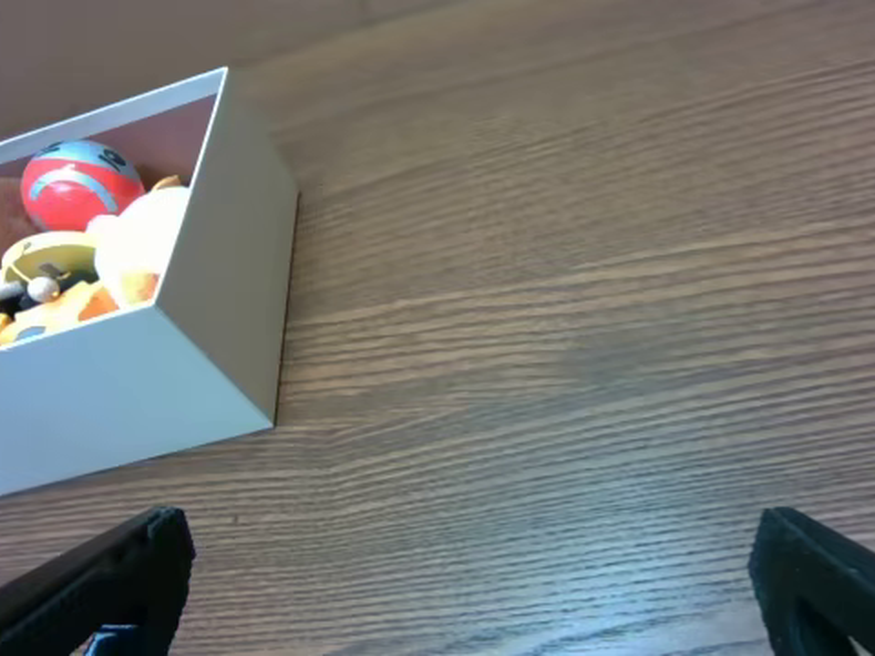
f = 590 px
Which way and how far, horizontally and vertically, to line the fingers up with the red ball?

0.205 metres to the left / 0.010 metres up

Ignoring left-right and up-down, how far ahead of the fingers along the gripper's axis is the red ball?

0.242 metres

